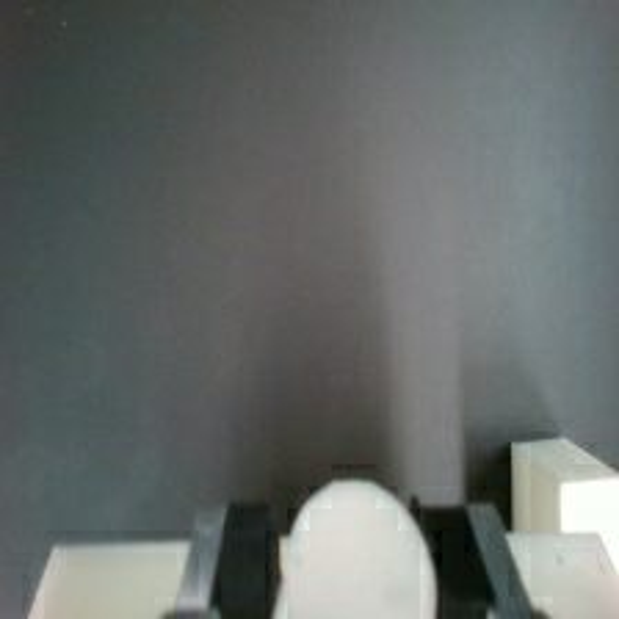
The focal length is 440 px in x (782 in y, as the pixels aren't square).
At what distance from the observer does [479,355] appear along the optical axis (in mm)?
160

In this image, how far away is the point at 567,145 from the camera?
0.159 meters

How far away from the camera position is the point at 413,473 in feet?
0.524

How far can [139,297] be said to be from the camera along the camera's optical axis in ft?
0.499

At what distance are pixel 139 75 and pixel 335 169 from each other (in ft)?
0.228

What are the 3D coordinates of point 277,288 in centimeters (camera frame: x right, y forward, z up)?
(-1.3, 15.5, 0.3)

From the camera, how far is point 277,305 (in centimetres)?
15.5

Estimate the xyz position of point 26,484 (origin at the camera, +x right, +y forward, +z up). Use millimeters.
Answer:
(-100, 152, -35)

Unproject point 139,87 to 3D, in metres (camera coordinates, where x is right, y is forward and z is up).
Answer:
(-0.060, 0.150, 0.042)

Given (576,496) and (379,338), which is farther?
(379,338)

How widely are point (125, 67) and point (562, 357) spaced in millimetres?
166

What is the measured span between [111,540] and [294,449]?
0.066m

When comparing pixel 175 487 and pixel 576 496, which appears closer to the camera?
pixel 576 496

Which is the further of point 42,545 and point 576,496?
point 42,545

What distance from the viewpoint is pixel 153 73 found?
0.150 meters

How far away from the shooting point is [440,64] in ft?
0.511

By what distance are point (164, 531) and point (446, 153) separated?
0.412 feet

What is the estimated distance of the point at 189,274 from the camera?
0.153 metres

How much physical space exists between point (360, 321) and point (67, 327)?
102 millimetres

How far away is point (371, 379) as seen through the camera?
15.8 centimetres

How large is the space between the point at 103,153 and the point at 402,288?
0.351ft
